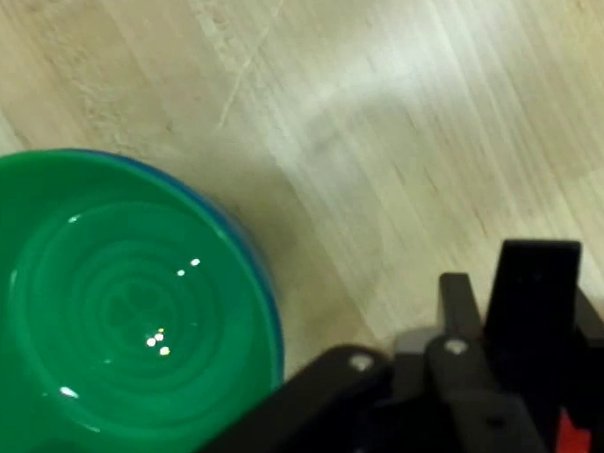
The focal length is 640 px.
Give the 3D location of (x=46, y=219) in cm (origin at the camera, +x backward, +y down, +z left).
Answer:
(-22.9, -0.2, 8.4)

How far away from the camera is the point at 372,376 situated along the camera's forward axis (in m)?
0.11

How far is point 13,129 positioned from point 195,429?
0.415 feet

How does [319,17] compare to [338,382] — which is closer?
[338,382]

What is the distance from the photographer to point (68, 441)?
242mm

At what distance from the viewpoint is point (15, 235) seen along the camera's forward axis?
0.747ft

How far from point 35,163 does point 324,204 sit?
0.09 meters

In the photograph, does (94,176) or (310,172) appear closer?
(94,176)

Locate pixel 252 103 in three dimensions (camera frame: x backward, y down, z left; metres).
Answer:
(-0.232, -0.043, 0.017)

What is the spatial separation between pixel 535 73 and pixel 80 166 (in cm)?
14.6

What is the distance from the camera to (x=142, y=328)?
239 mm

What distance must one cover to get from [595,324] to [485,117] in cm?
10.2

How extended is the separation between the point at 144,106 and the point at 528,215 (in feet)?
0.46

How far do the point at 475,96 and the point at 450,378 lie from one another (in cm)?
13.1

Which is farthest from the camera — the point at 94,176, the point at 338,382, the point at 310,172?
the point at 310,172

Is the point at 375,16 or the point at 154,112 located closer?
the point at 375,16

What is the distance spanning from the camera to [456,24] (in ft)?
0.70

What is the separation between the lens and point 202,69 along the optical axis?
234 millimetres

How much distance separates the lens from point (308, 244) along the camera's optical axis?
0.774 ft

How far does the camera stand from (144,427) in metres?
0.24

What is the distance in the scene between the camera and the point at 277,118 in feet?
0.76

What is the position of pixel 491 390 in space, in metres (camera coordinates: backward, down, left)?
(-0.102, 0.027, -0.031)

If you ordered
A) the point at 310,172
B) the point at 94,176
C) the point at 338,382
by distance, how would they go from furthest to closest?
the point at 310,172
the point at 94,176
the point at 338,382
